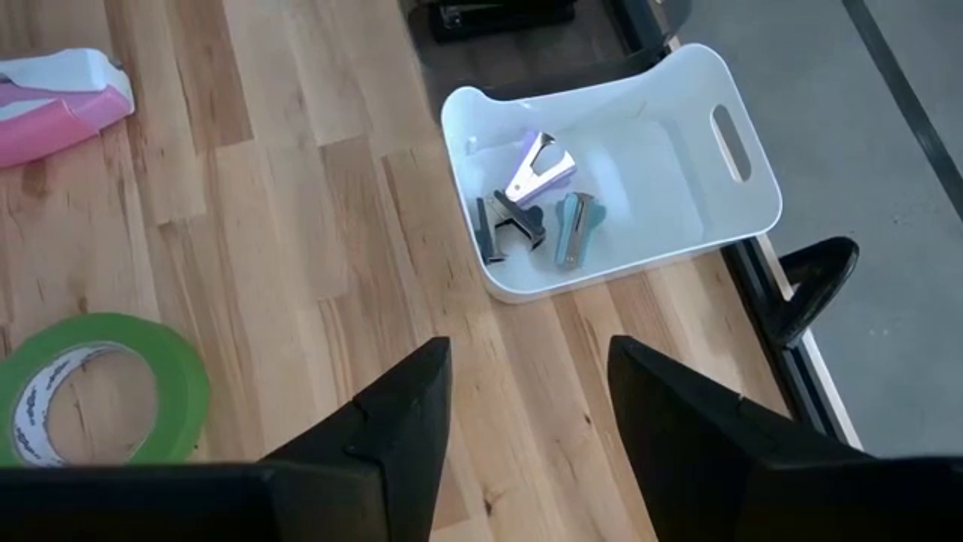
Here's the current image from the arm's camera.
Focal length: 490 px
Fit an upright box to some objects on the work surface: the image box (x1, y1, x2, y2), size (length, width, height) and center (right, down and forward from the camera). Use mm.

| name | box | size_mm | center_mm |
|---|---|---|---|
| white plastic bin | [442, 44, 782, 303] | [196, 138, 75] | [84, -63, 344] |

